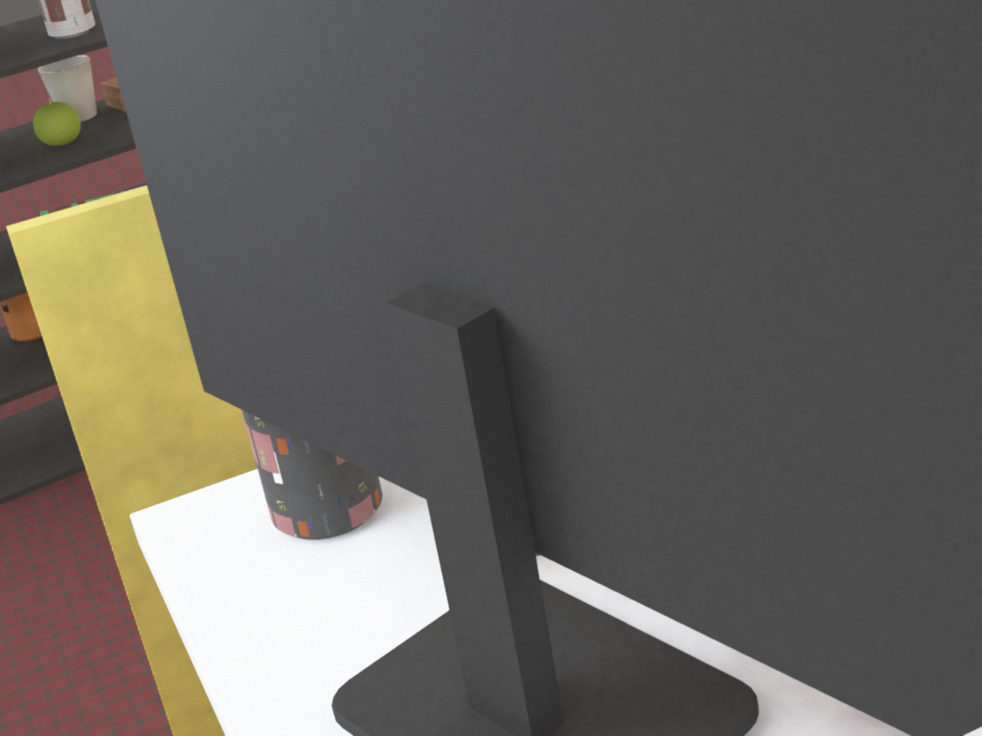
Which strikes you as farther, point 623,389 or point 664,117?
point 623,389

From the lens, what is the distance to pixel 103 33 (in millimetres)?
2484

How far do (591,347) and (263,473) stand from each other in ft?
1.437

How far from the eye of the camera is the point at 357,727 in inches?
36.17

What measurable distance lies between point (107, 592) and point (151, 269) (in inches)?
43.35

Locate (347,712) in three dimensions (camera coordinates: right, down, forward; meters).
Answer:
(-0.086, 0.207, 0.931)

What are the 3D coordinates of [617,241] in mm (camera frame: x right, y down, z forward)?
(55, -55, 679)

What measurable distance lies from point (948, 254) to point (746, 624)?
0.803 feet

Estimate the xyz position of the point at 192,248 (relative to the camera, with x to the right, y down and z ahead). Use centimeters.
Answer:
(-18.9, -7.6, 98.5)

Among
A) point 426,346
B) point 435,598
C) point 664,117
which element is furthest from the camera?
point 435,598

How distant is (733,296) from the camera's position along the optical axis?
25.20 inches

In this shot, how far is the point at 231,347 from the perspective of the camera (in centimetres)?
100.5

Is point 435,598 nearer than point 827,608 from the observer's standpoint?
No

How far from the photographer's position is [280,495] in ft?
3.611

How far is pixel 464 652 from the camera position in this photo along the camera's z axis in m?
0.893

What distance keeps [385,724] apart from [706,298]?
0.388m

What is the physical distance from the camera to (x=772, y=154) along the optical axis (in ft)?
1.939

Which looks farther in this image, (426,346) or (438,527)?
(438,527)

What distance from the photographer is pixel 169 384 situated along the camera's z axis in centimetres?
142.1

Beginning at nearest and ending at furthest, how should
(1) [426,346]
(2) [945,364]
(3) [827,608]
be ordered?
1. (2) [945,364]
2. (3) [827,608]
3. (1) [426,346]

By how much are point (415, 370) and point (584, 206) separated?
0.157 metres

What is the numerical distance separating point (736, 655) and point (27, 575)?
1.729 m

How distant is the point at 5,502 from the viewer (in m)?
2.630
